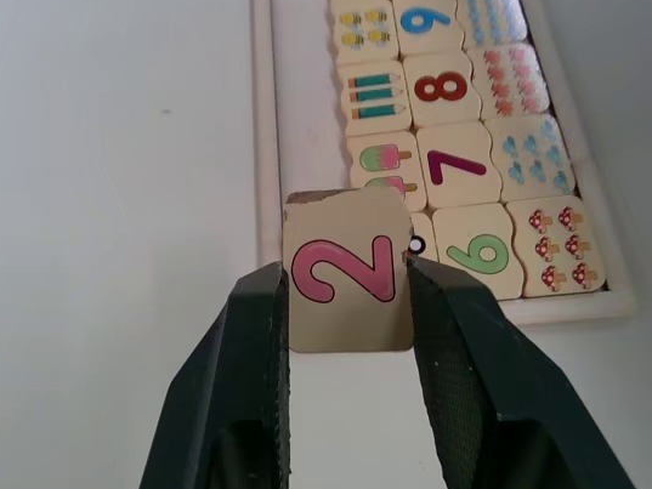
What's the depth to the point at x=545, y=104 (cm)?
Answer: It's 19.1 cm away.
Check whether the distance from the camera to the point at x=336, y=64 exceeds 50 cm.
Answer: Nope.
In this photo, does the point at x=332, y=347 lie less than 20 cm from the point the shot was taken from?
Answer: Yep.
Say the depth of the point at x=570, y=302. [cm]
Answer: It's roughly 16.6 cm from the lens.
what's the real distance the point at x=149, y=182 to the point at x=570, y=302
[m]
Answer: My estimate is 0.167 m.
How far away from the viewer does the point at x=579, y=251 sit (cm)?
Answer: Somewhere near 17.0 cm.
